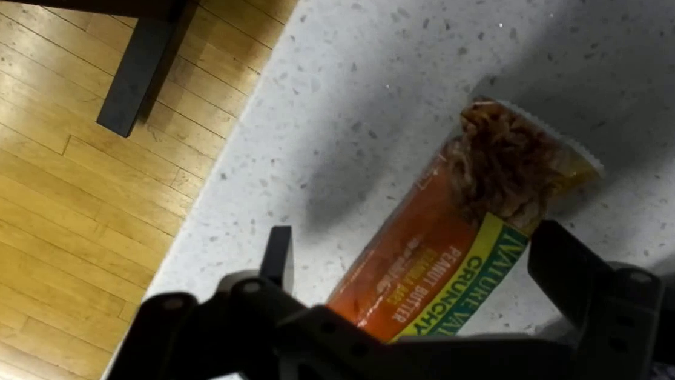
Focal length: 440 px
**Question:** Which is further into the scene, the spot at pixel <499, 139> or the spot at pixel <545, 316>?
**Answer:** spot at pixel <545, 316>

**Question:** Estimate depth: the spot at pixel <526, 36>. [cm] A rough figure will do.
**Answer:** 15

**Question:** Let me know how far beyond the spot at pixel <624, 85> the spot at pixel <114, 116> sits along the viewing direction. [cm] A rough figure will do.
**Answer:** 78

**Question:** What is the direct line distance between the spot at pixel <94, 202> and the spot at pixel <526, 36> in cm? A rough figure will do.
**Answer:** 112

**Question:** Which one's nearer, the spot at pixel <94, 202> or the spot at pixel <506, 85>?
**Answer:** spot at pixel <506, 85>

